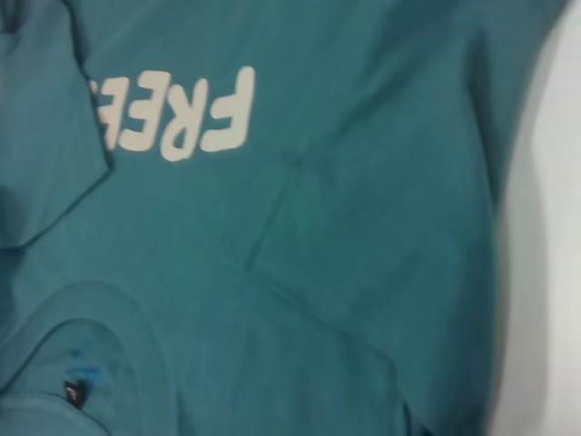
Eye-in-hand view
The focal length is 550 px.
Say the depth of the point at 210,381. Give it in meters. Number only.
0.268

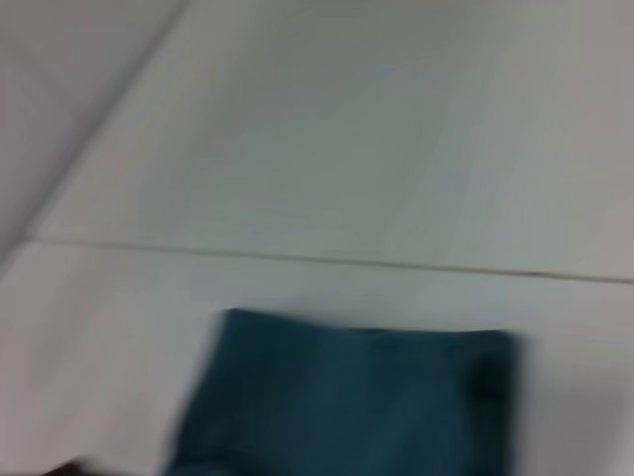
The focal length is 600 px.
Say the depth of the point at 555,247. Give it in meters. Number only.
0.444

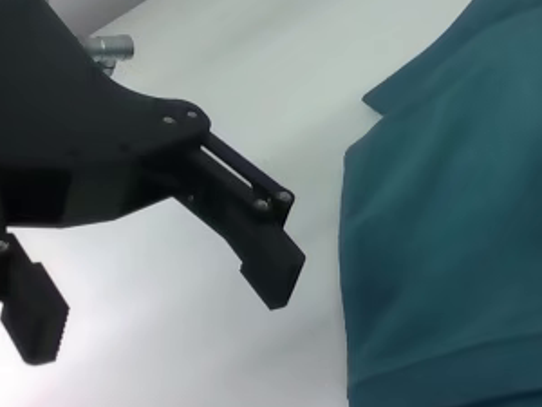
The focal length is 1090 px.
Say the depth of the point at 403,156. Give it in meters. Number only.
0.476

